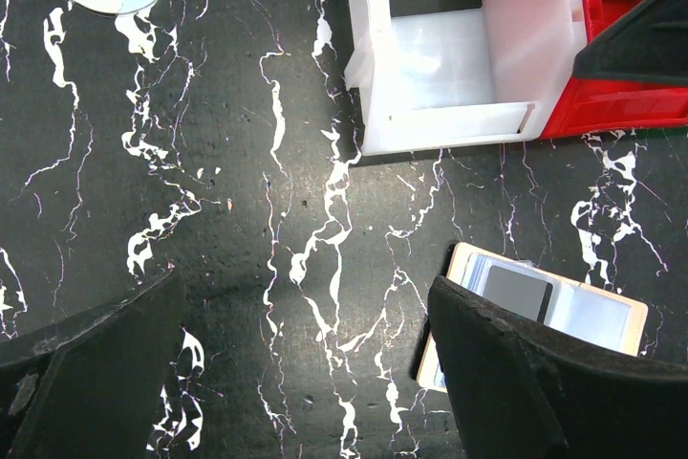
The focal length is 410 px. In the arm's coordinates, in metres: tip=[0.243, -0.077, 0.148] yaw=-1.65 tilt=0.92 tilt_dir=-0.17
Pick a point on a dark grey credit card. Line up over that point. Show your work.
Dark grey credit card: at (517, 292)
Spot straight below the gripper: (282, 266)
Error right in the picture ≈ 0.163 m
Error up in the picture ≈ -0.018 m
Picture right, in the arm's axes = (cos(yaw), sin(yaw)) = (cos(-1.65), sin(-1.65)) = (-0.079, -0.997)
Picture up, in the arm's axes = (-sin(yaw), cos(yaw)) = (0.997, -0.079)
Move = error right * picture right + error up * picture up = 0.163 * (-0.079, -0.997) + (-0.018) * (0.997, -0.079) = (-0.031, -0.161) m
Target = tip + move = (0.243, -0.077) + (-0.031, -0.161) = (0.212, -0.238) m
Distance to move = sqrt((-0.031)^2 + (-0.161)^2) = 0.164 m
Already lined up (within 0.02 m)? 0.164 >= 0.02, so no
